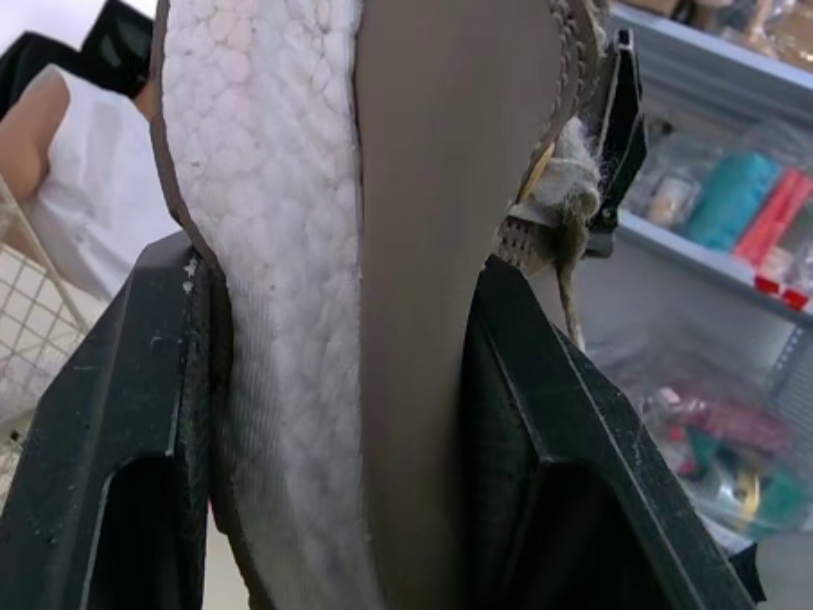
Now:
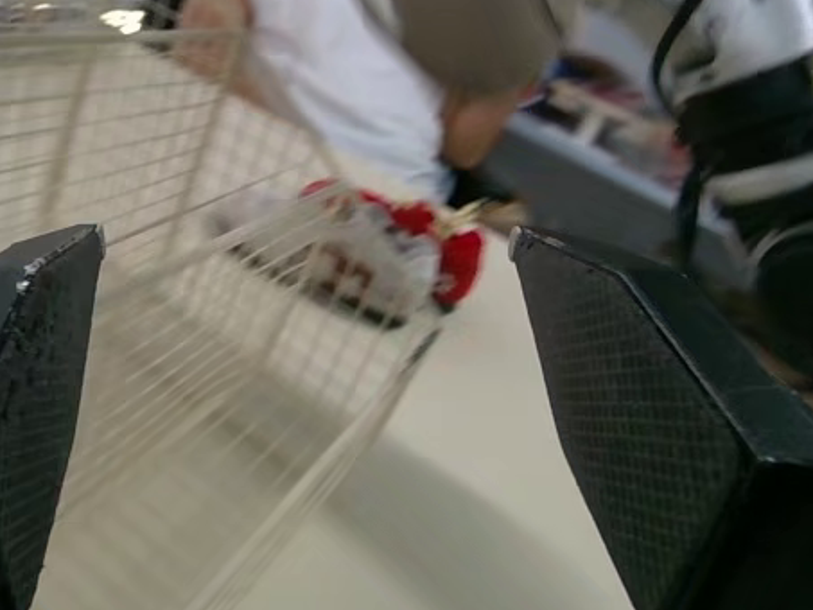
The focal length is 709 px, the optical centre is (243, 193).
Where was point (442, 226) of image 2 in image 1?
hidden
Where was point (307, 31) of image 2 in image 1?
[102, 191]
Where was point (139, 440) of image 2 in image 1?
out of view
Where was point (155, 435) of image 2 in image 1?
out of view
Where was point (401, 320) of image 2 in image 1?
hidden
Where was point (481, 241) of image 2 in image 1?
hidden
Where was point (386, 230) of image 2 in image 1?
hidden
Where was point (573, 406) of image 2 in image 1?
on the gripper
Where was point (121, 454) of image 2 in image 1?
out of view
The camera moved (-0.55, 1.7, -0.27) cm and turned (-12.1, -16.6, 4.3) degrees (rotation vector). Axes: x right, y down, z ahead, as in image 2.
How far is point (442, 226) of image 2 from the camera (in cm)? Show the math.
Same point in image 1: hidden, so can't triangulate
Depth ≈ 55.4 cm
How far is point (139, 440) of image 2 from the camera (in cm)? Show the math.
Same point in image 1: out of view, so can't triangulate
Depth ≈ 33.9 cm
